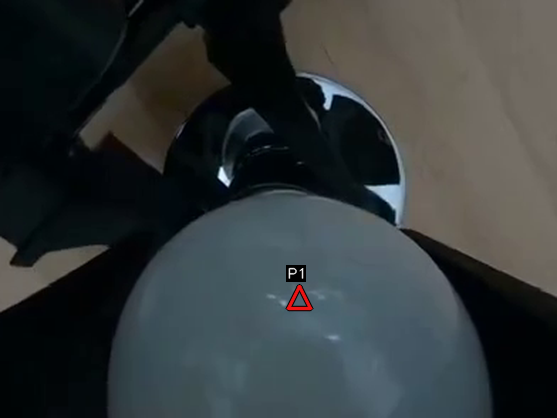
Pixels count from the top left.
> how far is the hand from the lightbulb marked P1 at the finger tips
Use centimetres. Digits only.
4.8
